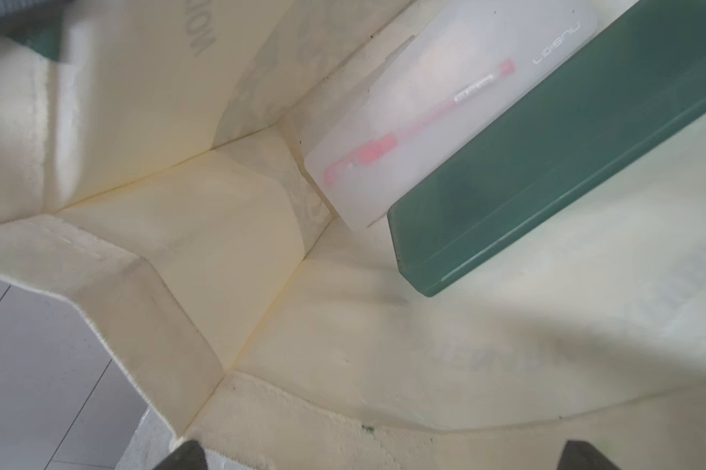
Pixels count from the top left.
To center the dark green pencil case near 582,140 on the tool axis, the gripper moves 9 cm to the right and 5 cm up.
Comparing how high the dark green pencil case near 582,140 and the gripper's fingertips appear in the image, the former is higher.
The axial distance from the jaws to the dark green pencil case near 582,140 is 11 cm.
